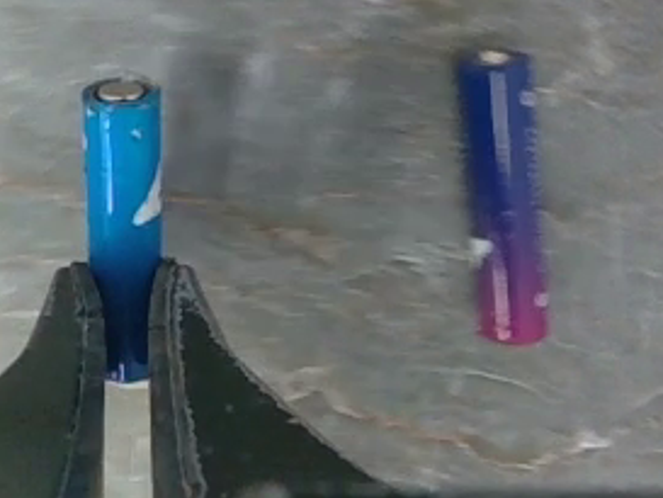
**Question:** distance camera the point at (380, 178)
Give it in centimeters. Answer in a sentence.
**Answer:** The z-distance from the camera to the point at (380, 178) is 16.3 cm.

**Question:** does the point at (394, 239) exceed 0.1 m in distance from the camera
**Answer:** yes

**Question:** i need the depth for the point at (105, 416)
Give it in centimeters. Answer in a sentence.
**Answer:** From the viewpoint of this photo, the point at (105, 416) is 9.0 cm away.

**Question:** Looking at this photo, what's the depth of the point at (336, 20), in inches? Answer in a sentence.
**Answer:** Along the camera's viewing axis, the point at (336, 20) is 6.0 in out.

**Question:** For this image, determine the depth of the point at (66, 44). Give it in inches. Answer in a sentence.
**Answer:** The camera sees the point at (66, 44) at a depth of 6.0 in.

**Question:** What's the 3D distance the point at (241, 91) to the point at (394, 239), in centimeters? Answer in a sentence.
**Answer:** Measured in 3D, the distance from the point at (241, 91) to the point at (394, 239) is 3.3 cm.

